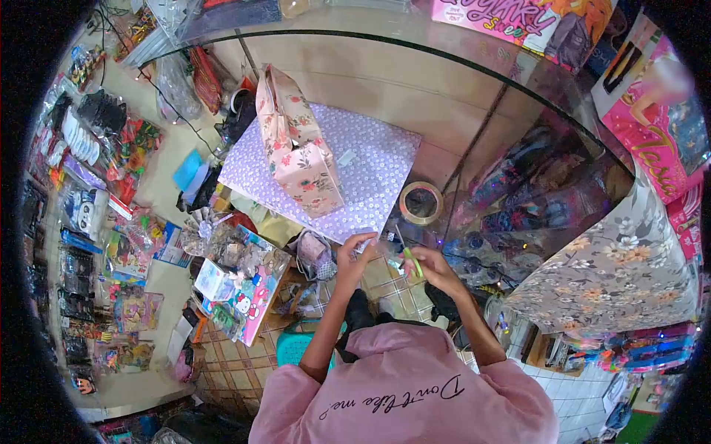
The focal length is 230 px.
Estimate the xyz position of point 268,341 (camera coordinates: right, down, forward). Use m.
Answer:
(-0.726, 0.865, 1.339)

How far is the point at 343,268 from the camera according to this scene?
41.9 centimetres

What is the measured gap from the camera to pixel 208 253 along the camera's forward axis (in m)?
0.79

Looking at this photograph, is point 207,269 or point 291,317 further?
point 291,317

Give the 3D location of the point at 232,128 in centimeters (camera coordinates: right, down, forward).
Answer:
(-40.6, -26.9, 53.8)

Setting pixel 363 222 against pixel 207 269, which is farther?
pixel 207 269

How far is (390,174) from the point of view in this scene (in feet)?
1.72

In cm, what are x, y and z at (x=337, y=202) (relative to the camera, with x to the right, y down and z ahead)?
(-6.9, -3.6, 47.6)

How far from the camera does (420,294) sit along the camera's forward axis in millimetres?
1435

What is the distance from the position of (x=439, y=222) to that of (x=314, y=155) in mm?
540

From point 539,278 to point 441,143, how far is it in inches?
16.00

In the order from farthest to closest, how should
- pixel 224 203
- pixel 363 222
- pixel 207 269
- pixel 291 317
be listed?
pixel 291 317, pixel 224 203, pixel 207 269, pixel 363 222

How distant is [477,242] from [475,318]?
0.32m

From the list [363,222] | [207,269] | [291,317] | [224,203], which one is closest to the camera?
[363,222]

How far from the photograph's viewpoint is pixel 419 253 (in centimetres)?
44.5

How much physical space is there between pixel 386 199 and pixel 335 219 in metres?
0.12

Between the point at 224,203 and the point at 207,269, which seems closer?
the point at 207,269

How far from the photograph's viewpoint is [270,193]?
1.721 ft

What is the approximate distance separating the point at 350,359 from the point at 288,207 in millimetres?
365

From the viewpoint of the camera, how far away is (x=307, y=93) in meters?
0.57

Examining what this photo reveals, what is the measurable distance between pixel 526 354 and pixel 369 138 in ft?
6.05

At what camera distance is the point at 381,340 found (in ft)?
1.45

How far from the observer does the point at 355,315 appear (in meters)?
1.36
